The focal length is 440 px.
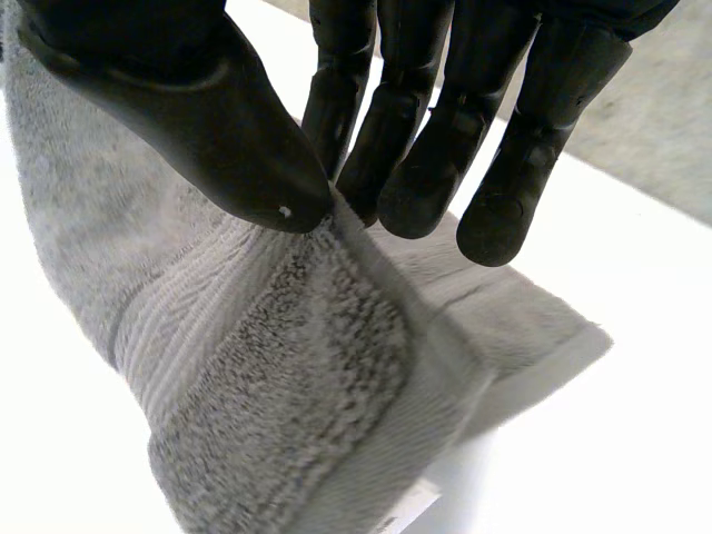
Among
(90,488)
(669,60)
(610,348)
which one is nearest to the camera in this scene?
(90,488)

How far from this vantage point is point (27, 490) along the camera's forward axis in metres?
0.28

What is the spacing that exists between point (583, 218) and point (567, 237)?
0.05 metres

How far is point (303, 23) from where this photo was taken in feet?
2.66

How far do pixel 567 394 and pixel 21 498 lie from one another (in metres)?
0.39

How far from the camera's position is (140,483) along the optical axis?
0.28m

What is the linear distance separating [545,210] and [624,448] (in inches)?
10.81

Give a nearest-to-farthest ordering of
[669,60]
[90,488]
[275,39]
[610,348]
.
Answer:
[90,488], [610,348], [669,60], [275,39]

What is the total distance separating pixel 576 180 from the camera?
57.3 cm

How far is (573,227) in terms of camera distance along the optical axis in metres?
0.51

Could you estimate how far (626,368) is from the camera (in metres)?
0.39

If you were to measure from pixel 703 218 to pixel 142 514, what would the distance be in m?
0.67

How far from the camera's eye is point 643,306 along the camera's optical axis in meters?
0.44

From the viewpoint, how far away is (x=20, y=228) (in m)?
0.39

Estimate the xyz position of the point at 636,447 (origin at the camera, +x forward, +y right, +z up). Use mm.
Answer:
(345, 227, -147)

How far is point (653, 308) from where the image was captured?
1.438ft

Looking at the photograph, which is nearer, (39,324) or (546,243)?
(39,324)

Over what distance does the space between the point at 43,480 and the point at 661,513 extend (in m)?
0.43

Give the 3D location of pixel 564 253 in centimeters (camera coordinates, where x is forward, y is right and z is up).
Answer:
(47.5, 23.1, 1.1)

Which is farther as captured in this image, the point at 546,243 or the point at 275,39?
the point at 275,39

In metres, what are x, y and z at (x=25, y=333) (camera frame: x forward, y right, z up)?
(0.333, -0.251, -0.054)

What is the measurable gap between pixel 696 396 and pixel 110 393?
48.1 centimetres

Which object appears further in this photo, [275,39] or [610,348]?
[275,39]
